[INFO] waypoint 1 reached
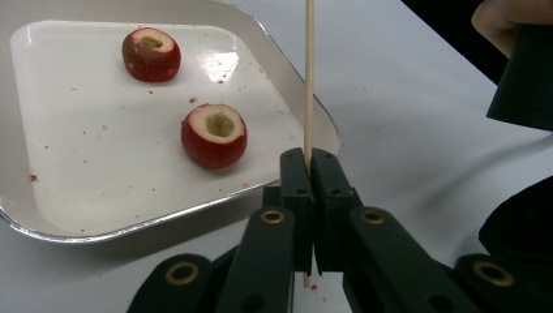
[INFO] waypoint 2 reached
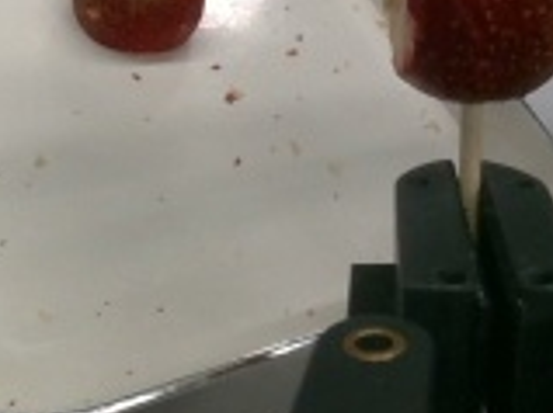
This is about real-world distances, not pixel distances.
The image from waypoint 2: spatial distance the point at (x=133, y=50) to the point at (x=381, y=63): 2.7 in
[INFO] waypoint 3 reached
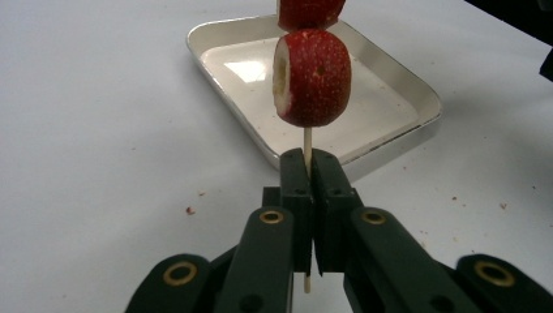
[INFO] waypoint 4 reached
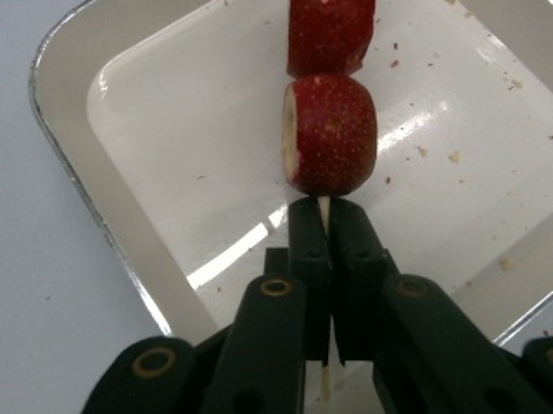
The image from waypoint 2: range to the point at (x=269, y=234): 6.4 in
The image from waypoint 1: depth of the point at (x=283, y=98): 7.4 in
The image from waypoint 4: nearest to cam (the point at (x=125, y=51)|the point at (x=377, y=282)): the point at (x=377, y=282)
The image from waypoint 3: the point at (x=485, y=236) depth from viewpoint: 6.3 in
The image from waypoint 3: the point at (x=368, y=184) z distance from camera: 6.6 in
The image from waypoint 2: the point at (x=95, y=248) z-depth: 5.8 in
